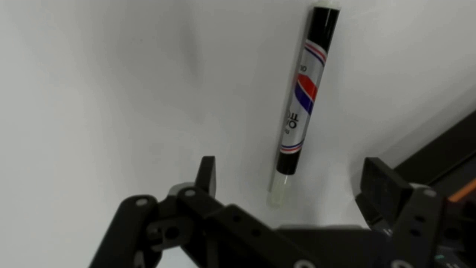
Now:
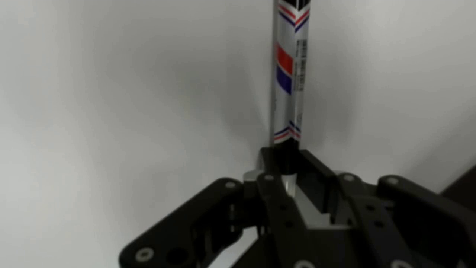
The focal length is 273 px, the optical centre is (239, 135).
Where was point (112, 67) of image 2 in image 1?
[129, 54]
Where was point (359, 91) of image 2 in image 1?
[325, 91]
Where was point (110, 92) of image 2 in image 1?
[125, 74]
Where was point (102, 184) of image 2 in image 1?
[112, 150]
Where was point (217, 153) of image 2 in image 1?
[209, 132]
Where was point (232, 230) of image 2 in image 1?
on the gripper
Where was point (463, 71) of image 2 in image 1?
[405, 83]
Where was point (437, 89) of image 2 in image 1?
[385, 95]
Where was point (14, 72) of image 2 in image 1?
[45, 50]
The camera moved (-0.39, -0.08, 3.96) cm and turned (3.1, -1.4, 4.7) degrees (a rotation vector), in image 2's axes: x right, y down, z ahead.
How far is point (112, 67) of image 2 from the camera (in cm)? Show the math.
In image 1: (129, 54)
Lens distortion: small
Without the rotation = (129, 54) rotated by (-3.1, 1.4, -4.7) degrees = (133, 79)
Parallax in x = 133 - 112 = 21 px
Pixels from centre = 133 - 239 = -106 px
Depth = (focal length * move right - pixels from centre * move ahead) / parallax = (273 * (-0.39) - (-106) * 3.96) / 21 = (-106.47 - (-419.76)) / 21 = 313.29 / 21 = 14.9 cm
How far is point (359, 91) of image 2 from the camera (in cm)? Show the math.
In image 1: (325, 91)
Lens distortion: small
Without the rotation = (325, 91) rotated by (-3.1, 1.4, -4.7) degrees = (328, 99)
Parallax in x = 328 - 359 = -31 px
Pixels from centre = 328 - 239 = 89 px
Depth = (focal length * move right - pixels from centre * move ahead) / parallax = (273 * (-0.39) - 89 * 3.96) / (-31) = (-106.47 - 352.44) / (-31) = -458.91 / (-31) = 14.8 cm
